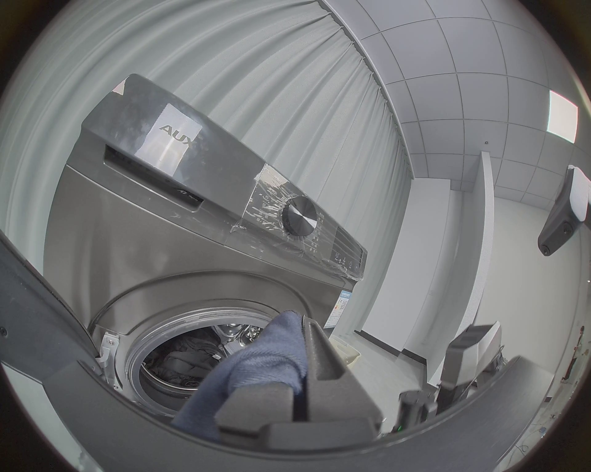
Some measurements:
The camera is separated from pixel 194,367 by 0.31 m.
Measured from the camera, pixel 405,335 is 1.81 m away.
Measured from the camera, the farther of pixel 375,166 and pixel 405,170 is pixel 405,170.
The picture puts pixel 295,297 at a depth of 0.29 m.
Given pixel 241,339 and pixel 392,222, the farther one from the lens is pixel 392,222.
